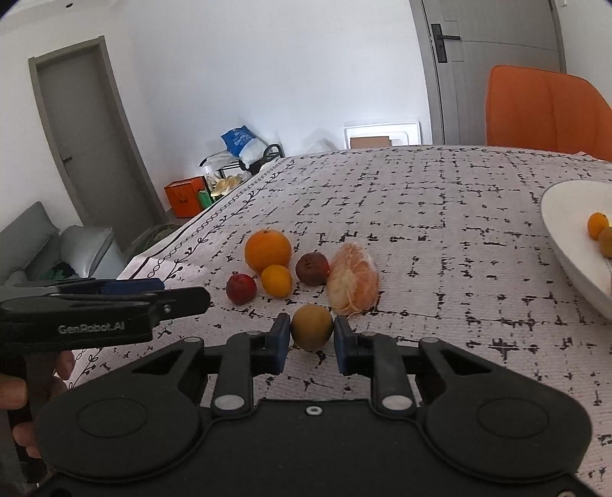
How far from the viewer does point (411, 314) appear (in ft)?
0.583

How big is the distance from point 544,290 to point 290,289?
195mm

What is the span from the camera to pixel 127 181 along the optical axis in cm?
216.5

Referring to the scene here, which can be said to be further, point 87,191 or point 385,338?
point 87,191

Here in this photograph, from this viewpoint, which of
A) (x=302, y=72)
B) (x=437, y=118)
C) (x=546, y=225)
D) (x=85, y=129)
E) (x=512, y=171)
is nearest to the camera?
(x=546, y=225)

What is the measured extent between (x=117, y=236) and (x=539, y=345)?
2770mm

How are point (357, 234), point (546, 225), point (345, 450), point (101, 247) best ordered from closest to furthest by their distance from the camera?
point (345, 450) → point (546, 225) → point (357, 234) → point (101, 247)

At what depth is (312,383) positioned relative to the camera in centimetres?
15.3

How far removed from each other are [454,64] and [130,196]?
107.33 inches

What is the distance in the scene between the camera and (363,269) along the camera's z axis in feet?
0.647

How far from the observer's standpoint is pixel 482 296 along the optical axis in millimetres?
170

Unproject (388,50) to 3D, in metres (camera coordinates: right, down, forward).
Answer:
(0.419, -1.130, 1.268)

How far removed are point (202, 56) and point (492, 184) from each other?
2171 millimetres

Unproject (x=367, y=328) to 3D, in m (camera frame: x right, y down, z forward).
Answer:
(0.035, 0.049, 0.178)

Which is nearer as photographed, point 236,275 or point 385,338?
point 385,338

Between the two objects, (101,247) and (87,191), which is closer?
(101,247)

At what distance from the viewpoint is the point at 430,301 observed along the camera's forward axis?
0.182 m

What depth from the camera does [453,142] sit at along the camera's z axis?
144.6 cm

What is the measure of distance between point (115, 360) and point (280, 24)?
1.906 metres

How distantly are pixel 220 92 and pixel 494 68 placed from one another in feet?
6.090

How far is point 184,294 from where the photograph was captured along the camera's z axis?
0.161 m

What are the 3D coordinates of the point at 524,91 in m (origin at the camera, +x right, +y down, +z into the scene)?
(0.531, -0.407, 0.484)

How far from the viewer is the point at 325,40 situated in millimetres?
1346
